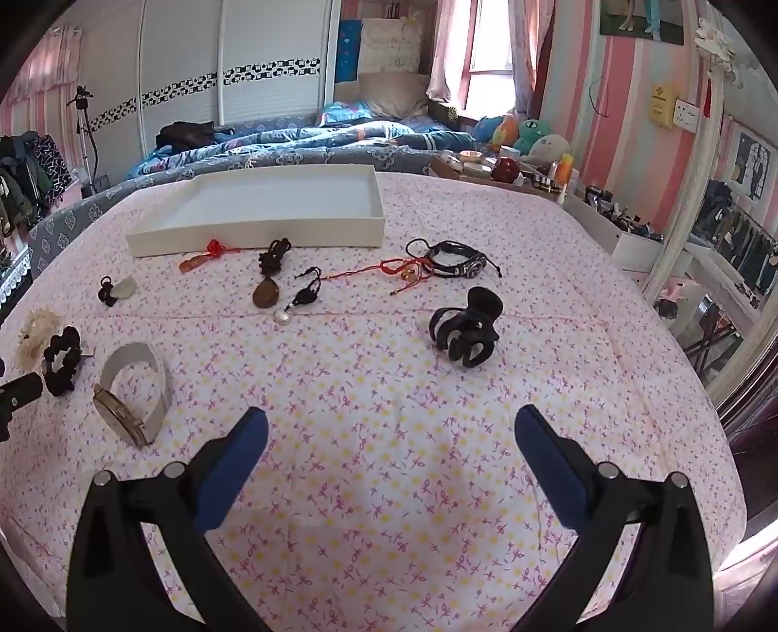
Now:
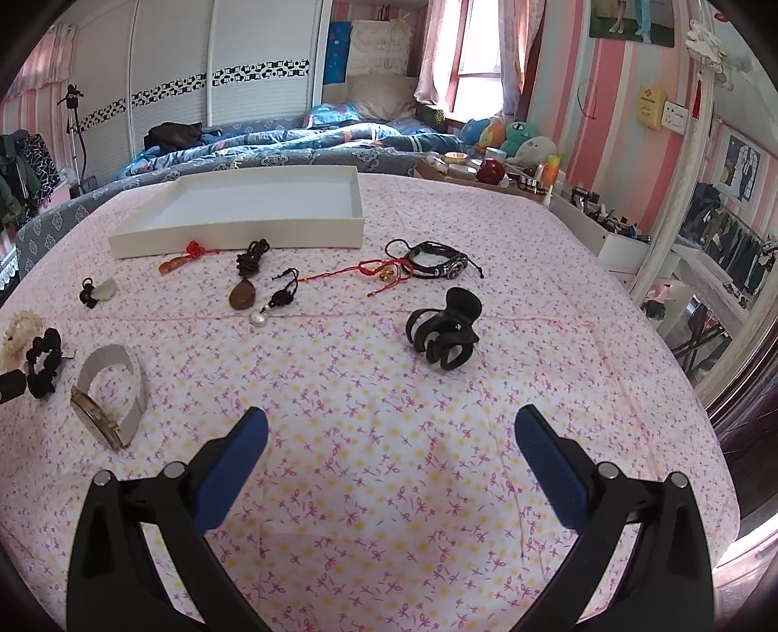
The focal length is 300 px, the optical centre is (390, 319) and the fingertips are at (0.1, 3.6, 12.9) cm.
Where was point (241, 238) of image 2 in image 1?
[262, 237]
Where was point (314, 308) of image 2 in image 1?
[338, 306]
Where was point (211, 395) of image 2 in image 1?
[237, 392]
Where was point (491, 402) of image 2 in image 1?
[511, 398]
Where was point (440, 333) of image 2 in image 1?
[462, 331]
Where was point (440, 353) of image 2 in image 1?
[463, 351]
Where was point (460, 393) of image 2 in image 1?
[481, 390]
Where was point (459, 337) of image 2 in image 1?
[481, 335]
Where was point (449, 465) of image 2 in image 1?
[471, 459]
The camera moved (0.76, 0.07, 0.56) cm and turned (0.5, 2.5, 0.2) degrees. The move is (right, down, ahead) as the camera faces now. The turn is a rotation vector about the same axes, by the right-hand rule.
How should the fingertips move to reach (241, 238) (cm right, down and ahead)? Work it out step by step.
Same point in image 1: (262, 237)
Lens distortion: too large to triangulate
Depth by eye ≈ 27.9 cm
Right of the camera ≈ -15.5 cm
Down from the camera ≈ -8.4 cm
Offset = (right, down, depth) - fingertips = (-15.5, -8.4, 27.9) - (0.1, 3.6, 12.9) = (-15.6, -12.0, 15.0) cm
Would closing now pinch that exact spot? no
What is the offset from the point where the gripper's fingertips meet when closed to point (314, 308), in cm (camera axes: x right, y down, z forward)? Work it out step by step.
Same point in image 1: (338, 306)
Lens distortion: too large to triangulate
Depth by eye ≈ 23.6 cm
Right of the camera = (x - centre x) × depth / focal length = (314 - 390) × 23.6 / 300 = -6.0 cm
Down from the camera = (y - centre y) × depth / focal length = (308 - 319) × 23.6 / 300 = -0.9 cm
Offset = (right, down, depth) - fingertips = (-6.0, -0.9, 23.6) - (0.1, 3.6, 12.9) = (-6.1, -4.5, 10.7) cm
Would closing now pinch that exact spot? no
